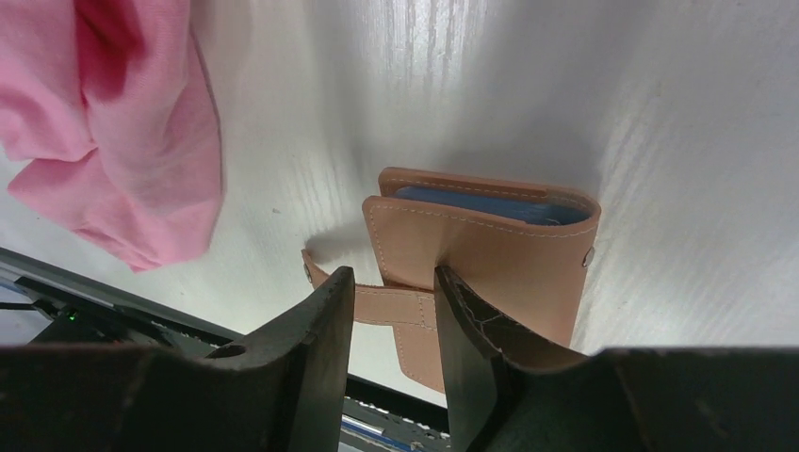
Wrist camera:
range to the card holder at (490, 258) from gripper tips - 36 mm
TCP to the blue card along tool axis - 10 mm
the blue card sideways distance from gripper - right 26 mm
